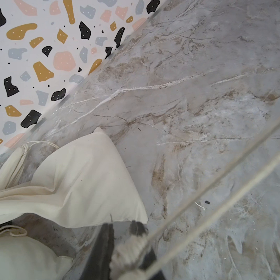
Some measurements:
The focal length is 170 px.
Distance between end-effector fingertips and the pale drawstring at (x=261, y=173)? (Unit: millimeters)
257 millimeters
